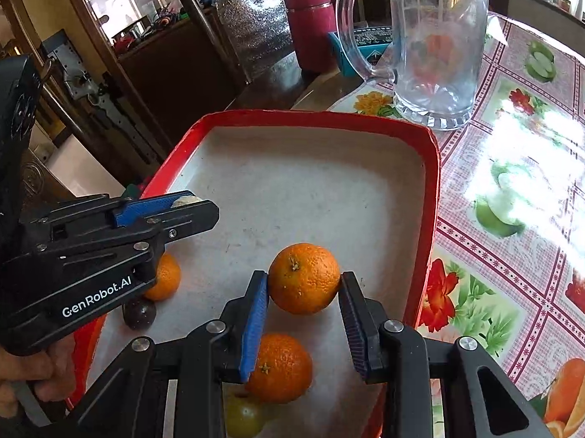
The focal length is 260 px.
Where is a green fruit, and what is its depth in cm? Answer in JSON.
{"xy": [244, 416], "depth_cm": 9.0}
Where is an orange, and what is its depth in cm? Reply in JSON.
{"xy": [303, 277], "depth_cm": 10.8}
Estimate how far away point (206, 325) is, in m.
0.077
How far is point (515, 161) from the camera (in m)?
0.156
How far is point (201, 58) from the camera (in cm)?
81.9
